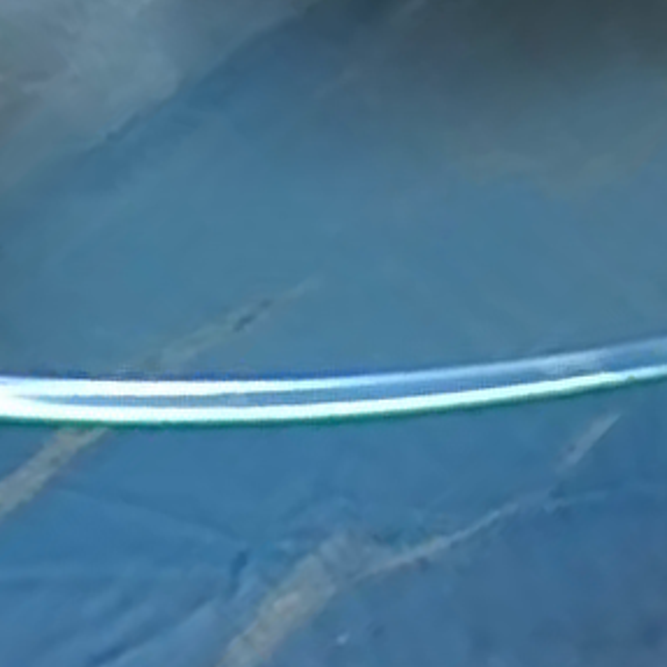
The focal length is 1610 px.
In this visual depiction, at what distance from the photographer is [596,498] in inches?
15.58

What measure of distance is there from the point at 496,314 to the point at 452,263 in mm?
20

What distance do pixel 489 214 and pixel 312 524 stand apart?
0.364 ft

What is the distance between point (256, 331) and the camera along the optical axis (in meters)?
0.43

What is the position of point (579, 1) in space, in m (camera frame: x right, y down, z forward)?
(0.073, -0.099, 0.479)

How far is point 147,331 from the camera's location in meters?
0.42

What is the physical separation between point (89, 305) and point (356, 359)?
70 mm

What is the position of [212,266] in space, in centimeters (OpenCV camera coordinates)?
(-3.2, -1.8, 43.5)

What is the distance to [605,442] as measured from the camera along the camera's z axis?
40.5 cm

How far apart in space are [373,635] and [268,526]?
3.9 centimetres

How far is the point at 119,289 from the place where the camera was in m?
0.43

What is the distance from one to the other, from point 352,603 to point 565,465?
0.217ft

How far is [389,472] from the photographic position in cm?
39.9

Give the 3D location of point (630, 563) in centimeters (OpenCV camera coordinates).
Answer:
(7.2, 5.6, 38.3)

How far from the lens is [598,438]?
40.6cm

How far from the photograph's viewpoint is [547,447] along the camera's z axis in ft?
1.33

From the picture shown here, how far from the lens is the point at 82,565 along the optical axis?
1.255ft
